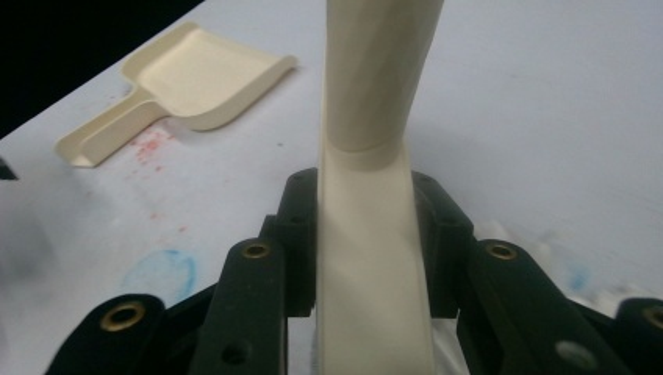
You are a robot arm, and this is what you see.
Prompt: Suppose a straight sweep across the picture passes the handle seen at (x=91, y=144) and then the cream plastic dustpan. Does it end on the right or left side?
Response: Right.

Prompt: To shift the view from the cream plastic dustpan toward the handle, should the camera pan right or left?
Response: Left.

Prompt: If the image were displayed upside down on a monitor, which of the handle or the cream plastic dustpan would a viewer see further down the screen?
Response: The cream plastic dustpan.

